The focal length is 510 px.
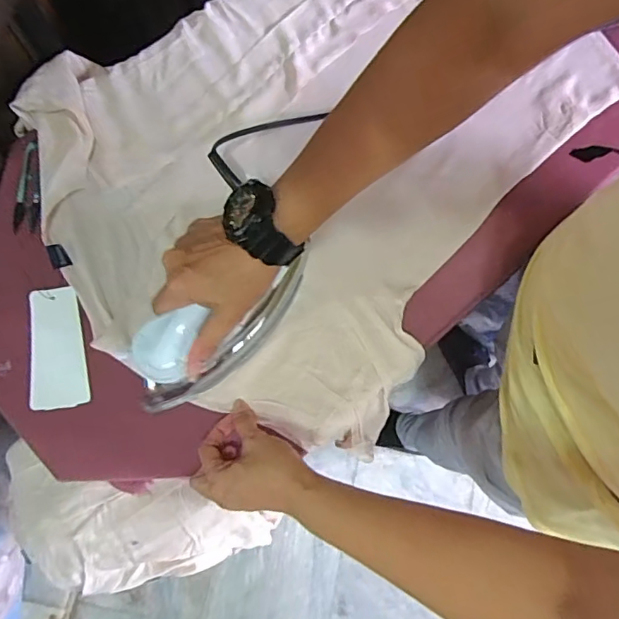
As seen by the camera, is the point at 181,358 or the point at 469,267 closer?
the point at 181,358

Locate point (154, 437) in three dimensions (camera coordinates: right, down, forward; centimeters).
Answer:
(-15.6, 12.9, 52.5)

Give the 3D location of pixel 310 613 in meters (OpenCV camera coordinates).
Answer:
(0.004, 0.708, 1.217)

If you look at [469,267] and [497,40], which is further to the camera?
[469,267]

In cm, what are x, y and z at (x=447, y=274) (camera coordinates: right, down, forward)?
(15.2, -3.8, 55.2)

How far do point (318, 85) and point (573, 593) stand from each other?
1.706 feet

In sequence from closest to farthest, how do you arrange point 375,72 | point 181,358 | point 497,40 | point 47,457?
point 497,40 → point 375,72 → point 181,358 → point 47,457

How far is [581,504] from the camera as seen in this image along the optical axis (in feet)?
1.345

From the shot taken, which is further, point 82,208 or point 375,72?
point 82,208

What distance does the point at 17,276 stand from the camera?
529mm

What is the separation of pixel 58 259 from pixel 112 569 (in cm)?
50.7

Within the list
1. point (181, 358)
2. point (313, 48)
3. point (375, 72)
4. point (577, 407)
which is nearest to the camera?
point (375, 72)

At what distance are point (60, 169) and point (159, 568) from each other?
58.7 cm

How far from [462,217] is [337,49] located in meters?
0.247

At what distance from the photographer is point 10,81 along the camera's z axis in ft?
1.832

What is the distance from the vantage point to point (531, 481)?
454 millimetres

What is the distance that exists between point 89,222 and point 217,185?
139 mm

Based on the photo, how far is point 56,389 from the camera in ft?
1.711

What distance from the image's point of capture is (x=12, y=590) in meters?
1.125

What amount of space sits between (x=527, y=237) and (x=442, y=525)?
1.147ft

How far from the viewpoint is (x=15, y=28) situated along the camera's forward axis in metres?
0.517

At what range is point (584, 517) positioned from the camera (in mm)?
420

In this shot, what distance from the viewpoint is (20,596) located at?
1.141 metres
